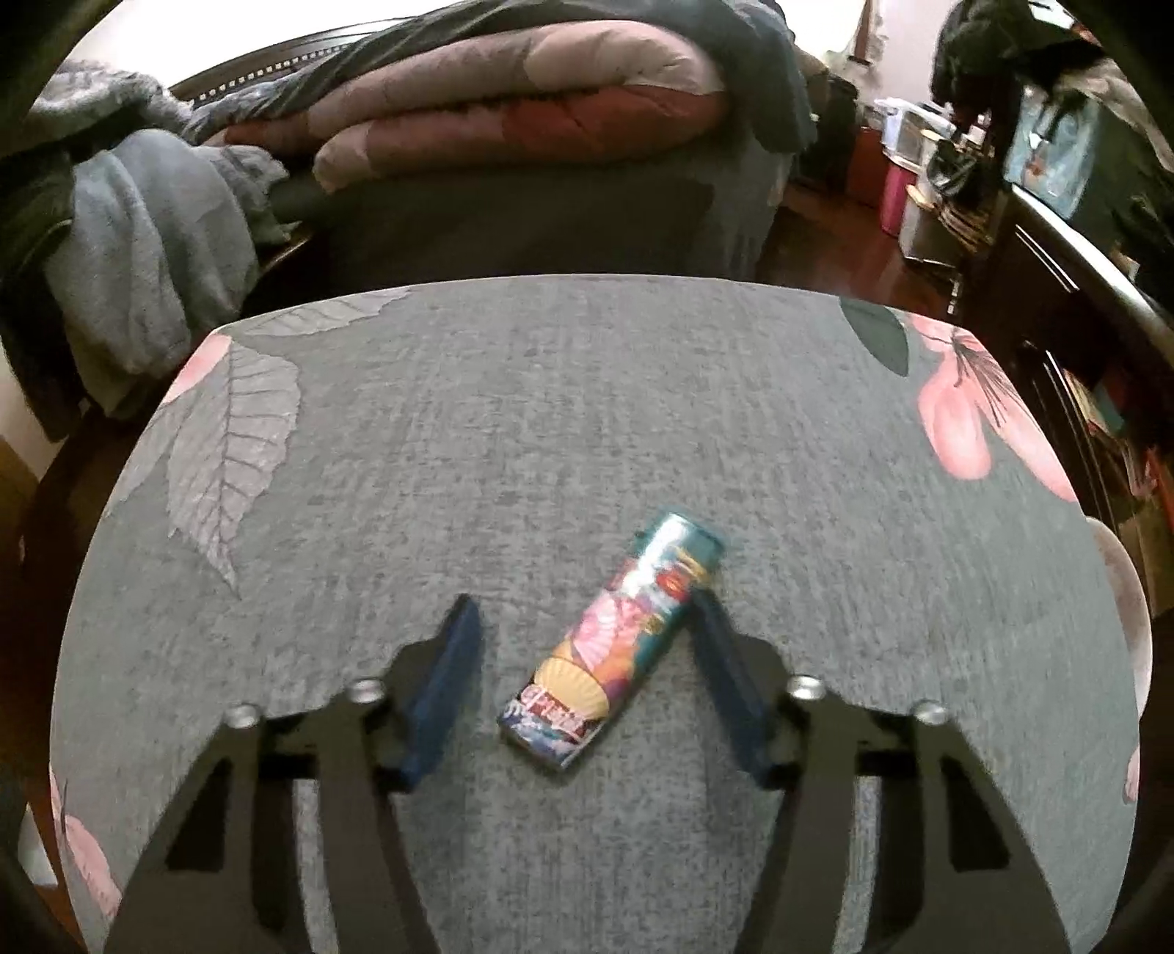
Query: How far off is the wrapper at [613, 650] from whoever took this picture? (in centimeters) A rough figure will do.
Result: 11 centimeters.
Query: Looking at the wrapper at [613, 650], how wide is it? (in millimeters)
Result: 23 millimeters.
